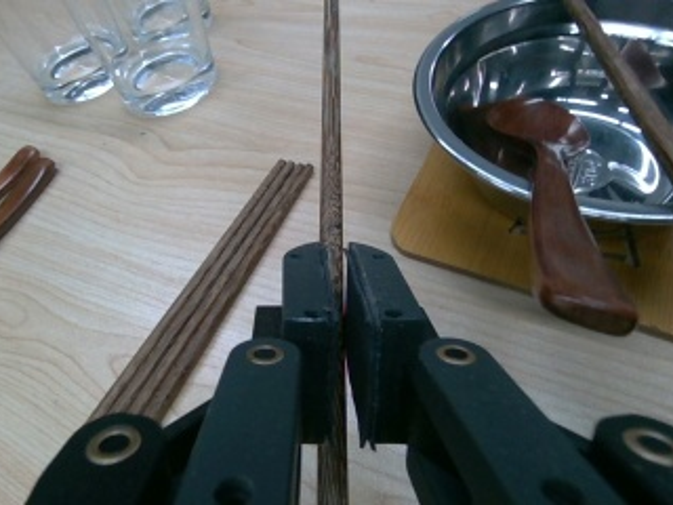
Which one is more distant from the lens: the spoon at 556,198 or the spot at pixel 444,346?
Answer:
The spoon at 556,198
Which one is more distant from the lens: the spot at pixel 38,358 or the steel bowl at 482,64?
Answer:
The steel bowl at 482,64
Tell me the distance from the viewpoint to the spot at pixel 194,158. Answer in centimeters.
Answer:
About 25 centimeters
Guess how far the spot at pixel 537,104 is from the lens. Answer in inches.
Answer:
About 9 inches
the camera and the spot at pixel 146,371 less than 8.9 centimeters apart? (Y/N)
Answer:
N
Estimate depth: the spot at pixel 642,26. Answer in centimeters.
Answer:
About 21 centimeters
